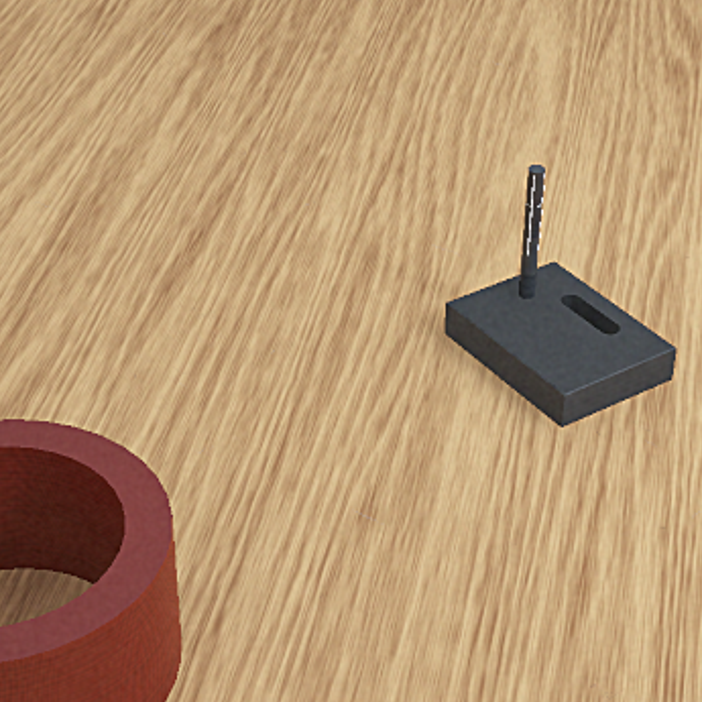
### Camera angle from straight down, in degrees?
55

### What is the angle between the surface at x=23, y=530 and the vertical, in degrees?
0

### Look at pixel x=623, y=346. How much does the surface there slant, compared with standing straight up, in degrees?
90

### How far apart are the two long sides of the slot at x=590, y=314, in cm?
0.8

